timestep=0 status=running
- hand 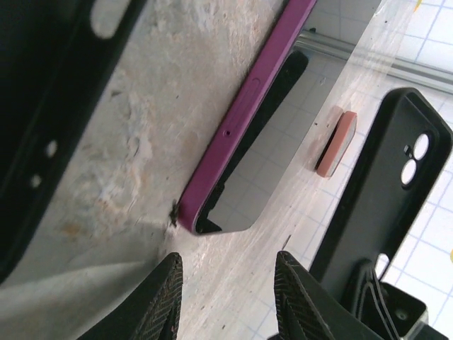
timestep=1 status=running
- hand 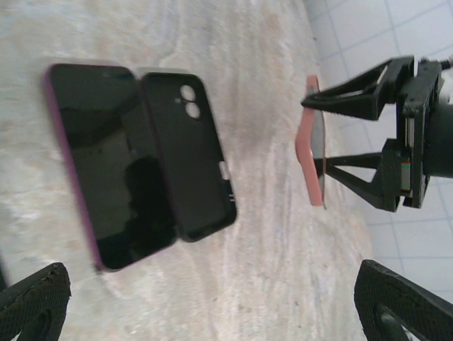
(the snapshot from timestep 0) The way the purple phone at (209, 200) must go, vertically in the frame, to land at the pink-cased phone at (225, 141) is up.
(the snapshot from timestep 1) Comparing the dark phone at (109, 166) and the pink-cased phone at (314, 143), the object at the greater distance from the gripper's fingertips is the pink-cased phone.
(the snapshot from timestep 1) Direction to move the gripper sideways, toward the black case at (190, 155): left.
